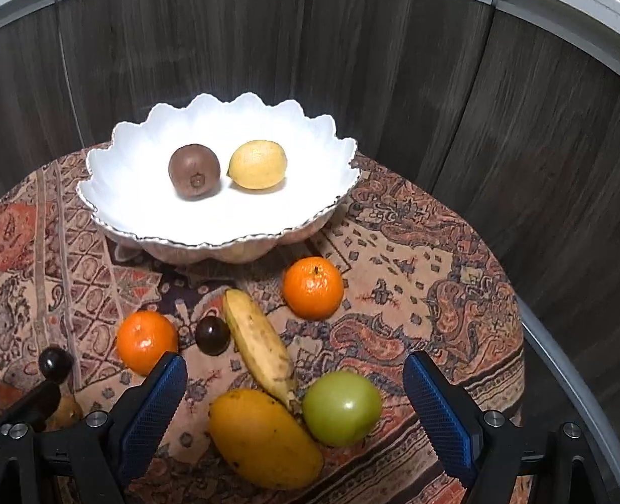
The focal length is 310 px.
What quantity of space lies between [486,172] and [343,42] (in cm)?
31.5

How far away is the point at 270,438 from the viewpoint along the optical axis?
5.82 inches

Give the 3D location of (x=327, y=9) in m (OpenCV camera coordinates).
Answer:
(0.037, -0.429, 0.423)

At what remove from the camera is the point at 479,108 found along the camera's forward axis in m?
0.31

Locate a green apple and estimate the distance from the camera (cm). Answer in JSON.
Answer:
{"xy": [342, 407], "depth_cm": 16.0}

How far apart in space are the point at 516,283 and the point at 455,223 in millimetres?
132

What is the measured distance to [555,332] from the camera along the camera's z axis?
0.30m

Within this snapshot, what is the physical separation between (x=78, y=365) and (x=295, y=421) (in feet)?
0.57

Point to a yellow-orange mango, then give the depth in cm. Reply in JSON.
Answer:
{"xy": [264, 440], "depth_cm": 14.6}

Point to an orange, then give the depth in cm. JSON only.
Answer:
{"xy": [314, 286], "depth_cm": 22.5}

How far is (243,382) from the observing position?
0.20m

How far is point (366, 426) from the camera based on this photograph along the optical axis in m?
0.16

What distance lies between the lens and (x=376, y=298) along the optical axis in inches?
10.20

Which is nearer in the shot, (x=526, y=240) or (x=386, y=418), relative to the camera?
(x=386, y=418)

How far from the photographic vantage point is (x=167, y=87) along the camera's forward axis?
18.14 inches

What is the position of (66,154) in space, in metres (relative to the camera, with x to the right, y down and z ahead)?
(-0.437, -0.186, 0.413)

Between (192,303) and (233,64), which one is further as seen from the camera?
(233,64)

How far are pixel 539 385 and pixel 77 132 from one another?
84.8 cm

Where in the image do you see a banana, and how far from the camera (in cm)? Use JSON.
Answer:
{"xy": [260, 340], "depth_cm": 19.9}

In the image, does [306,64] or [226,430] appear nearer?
[226,430]

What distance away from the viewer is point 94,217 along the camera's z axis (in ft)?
0.64
